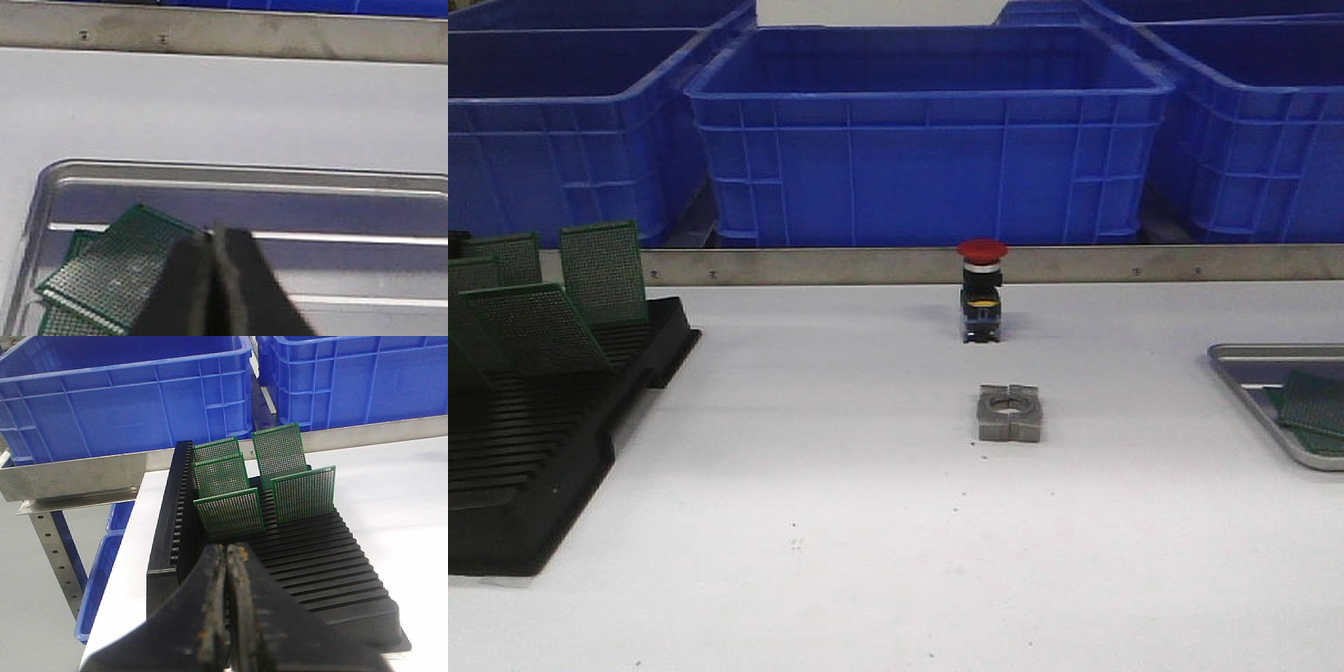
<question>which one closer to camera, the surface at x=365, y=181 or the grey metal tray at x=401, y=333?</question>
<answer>The grey metal tray at x=401, y=333</answer>
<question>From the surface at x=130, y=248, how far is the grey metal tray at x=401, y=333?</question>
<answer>Approx. 13.0 centimetres</answer>
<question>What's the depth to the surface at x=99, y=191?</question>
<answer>Approx. 43.2 centimetres</answer>
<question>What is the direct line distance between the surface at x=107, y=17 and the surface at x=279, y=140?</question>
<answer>Approx. 16.3 centimetres</answer>
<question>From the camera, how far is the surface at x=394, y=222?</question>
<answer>Approx. 43.1 centimetres</answer>
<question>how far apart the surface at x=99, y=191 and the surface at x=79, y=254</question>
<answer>Approx. 5.2 centimetres</answer>
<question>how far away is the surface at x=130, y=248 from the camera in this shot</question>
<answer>Approx. 39.6 centimetres</answer>
